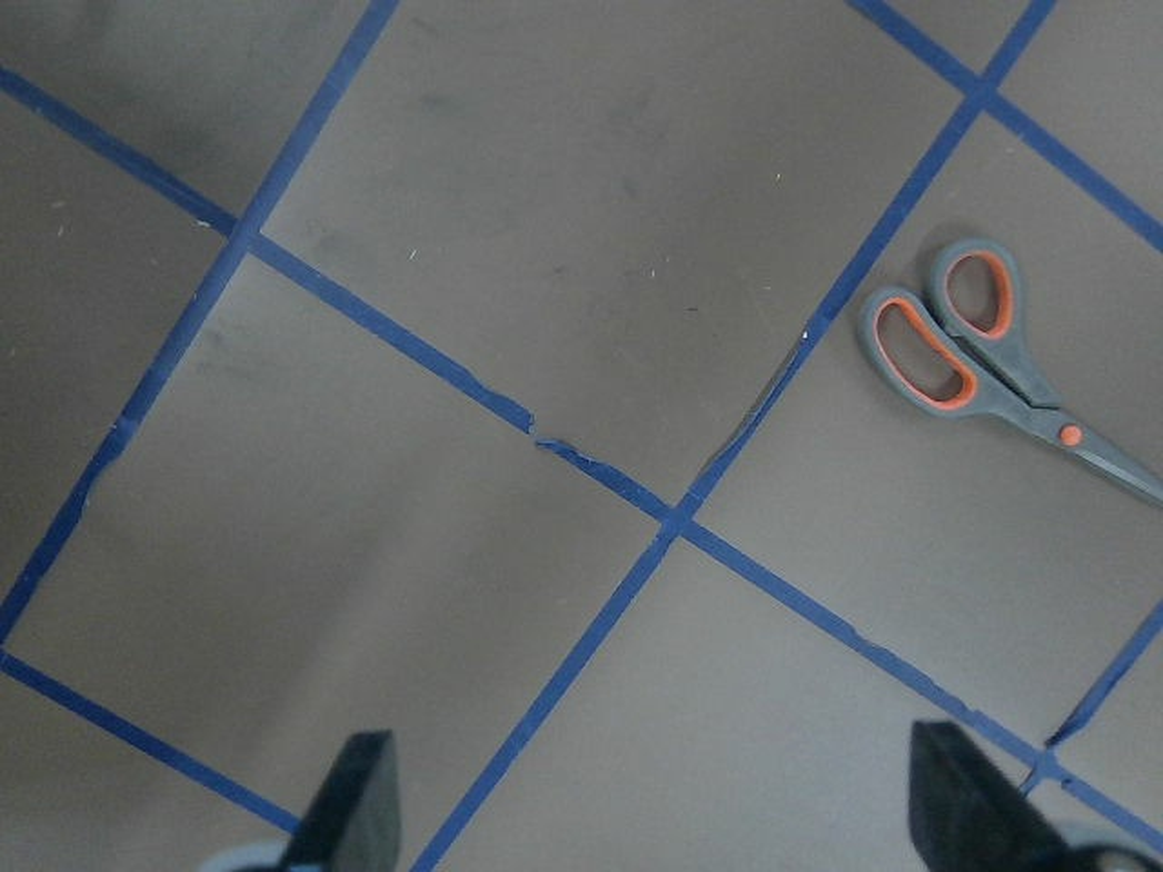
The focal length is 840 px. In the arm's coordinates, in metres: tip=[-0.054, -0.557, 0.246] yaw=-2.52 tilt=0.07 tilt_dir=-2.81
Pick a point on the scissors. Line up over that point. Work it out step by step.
Scissors: at (1003, 386)
Going straight down, the gripper lands at: (578, 497)
Gap right in the image ~ 0.205 m
Gap up in the image ~ 0.048 m
Image right, in the arm's axes = (cos(yaw), sin(yaw)) = (cos(-2.52), sin(-2.52)) = (-0.813, -0.582)
Image up, in the arm's axes = (-sin(yaw), cos(yaw)) = (0.582, -0.813)
Move = gap right * image right + gap up * image up = 0.205 * (-0.813, -0.582) + 0.048 * (0.582, -0.813) = (-0.139, -0.158) m
New position = tip + move = (-0.054, -0.557) + (-0.139, -0.158) = (-0.193, -0.715) m
Distance to move = sqrt((-0.139)**2 + (-0.158)**2) = 0.210 m
Already lined up (within 0.02 m)? 0.210 >= 0.02, so no
